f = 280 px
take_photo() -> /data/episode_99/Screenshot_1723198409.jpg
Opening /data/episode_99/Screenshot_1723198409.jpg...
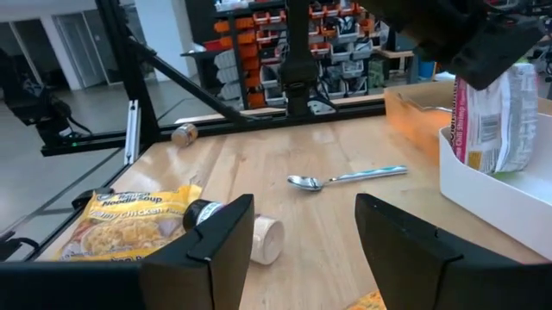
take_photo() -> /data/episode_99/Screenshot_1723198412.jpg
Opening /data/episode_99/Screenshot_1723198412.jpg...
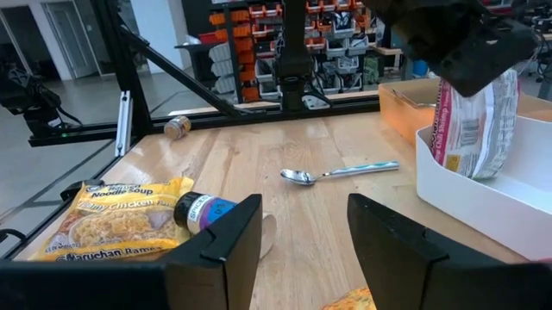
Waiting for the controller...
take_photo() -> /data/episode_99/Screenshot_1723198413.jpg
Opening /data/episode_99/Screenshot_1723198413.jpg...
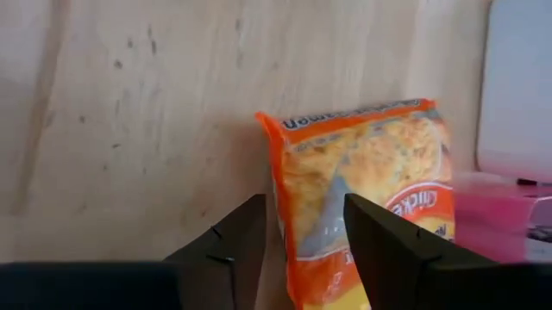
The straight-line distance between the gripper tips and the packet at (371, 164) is 37 mm.
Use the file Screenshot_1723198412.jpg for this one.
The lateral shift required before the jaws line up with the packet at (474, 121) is 207 mm right.
